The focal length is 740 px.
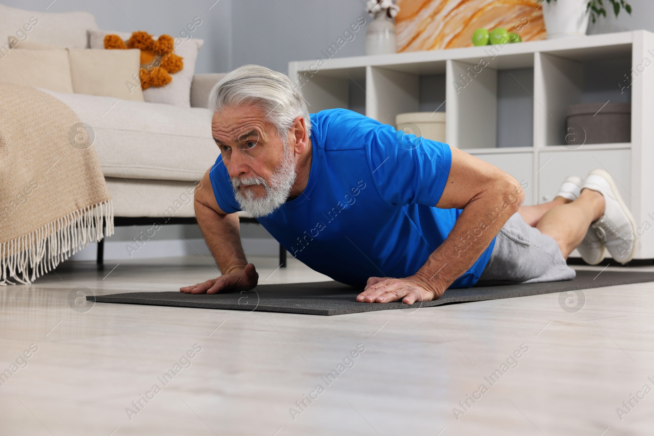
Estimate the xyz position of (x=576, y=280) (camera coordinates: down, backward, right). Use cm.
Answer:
(17, -206, 70)

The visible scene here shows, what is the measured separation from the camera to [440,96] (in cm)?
370

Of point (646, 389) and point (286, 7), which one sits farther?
point (286, 7)

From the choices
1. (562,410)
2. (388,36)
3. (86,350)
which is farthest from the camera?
(388,36)

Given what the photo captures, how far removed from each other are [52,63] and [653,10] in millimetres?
2483

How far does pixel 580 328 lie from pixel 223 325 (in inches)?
21.1

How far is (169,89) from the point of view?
3.08 metres

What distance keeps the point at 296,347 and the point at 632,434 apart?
0.45 meters

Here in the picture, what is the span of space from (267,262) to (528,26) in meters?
1.61

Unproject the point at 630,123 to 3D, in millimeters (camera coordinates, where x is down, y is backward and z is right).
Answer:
(-378, -2957, 1209)

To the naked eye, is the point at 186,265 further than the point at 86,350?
Yes

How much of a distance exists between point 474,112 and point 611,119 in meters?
0.64

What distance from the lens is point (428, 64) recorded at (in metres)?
3.39

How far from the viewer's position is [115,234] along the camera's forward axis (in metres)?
3.52

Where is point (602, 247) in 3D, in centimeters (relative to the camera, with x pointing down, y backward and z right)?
(9, -230, 86)

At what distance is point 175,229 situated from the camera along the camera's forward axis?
3.92 m

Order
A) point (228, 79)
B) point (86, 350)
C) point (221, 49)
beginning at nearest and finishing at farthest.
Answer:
1. point (86, 350)
2. point (228, 79)
3. point (221, 49)

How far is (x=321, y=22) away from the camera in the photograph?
406 cm

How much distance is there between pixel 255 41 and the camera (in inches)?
169

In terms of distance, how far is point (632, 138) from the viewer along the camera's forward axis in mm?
2834

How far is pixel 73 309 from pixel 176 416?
31.7 inches

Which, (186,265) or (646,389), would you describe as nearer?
(646,389)

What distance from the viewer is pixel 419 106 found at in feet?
12.3
